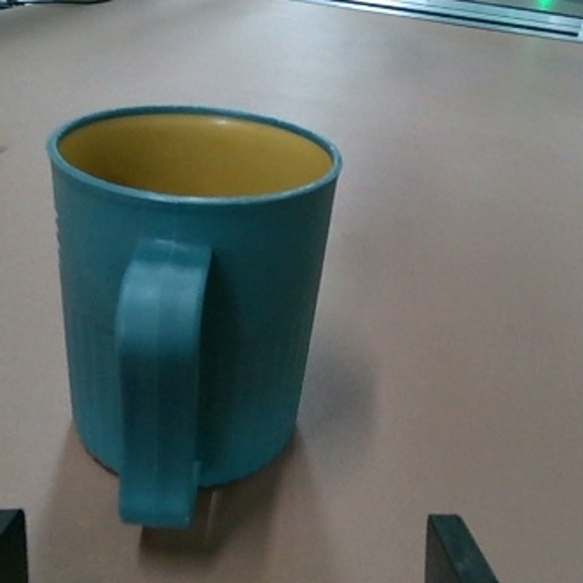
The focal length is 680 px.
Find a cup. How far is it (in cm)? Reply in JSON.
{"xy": [194, 210], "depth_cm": 15.7}
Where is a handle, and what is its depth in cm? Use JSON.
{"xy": [159, 306], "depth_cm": 14.4}
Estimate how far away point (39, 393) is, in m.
0.233
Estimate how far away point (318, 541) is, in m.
0.191
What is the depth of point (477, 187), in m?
0.475
